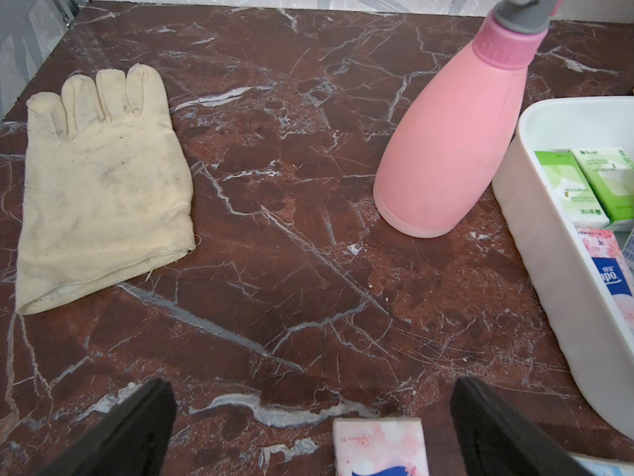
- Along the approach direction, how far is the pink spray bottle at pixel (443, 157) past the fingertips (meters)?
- 0.127 m
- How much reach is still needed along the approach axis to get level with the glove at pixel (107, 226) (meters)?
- 0.159 m
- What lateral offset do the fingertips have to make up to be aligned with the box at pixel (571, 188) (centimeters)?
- 21.8 cm to the right
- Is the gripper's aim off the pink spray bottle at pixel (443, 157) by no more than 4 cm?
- no
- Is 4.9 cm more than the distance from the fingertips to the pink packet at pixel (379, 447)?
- no
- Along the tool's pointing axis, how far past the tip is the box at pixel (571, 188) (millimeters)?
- 171 mm
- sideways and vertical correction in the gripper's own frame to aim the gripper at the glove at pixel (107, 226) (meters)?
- 0.172 m to the left; 0.025 m down
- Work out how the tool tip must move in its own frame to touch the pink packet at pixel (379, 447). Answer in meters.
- 0.038 m to the right; 0.089 m down; 0.032 m forward
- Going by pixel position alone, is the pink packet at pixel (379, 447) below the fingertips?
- yes
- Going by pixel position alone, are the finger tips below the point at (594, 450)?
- no
